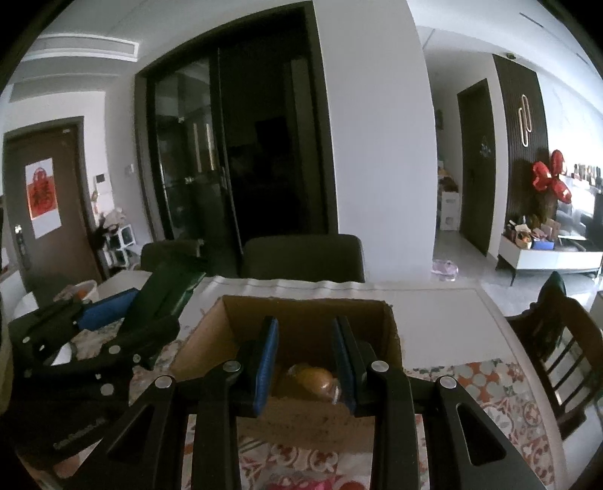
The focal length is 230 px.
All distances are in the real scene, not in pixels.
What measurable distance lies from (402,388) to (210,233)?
1858 millimetres

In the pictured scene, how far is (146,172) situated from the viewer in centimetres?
150.7

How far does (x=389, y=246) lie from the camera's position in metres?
1.344

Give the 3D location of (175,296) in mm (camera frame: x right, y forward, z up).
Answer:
(-87, 138, -25)

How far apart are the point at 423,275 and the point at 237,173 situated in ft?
4.687

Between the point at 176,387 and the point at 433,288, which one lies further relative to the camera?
the point at 433,288

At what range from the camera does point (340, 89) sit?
1015 millimetres

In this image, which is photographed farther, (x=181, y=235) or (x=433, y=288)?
(x=181, y=235)

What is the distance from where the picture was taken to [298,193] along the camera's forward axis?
4.938 feet

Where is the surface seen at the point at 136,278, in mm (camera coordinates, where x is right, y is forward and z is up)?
(-703, 782, -80)

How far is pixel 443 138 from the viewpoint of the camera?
2.927 metres

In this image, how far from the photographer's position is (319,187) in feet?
4.712

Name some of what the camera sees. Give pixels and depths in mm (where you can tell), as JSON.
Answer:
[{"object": "wrapped yellow bun", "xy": [313, 381]}, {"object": "cardboard box", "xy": [302, 426], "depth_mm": 186}]

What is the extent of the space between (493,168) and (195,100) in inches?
116.60

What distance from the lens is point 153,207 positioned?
5.386ft

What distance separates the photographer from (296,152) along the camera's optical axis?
1393mm

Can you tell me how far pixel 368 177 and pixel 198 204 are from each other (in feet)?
4.153

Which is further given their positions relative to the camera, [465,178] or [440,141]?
[440,141]
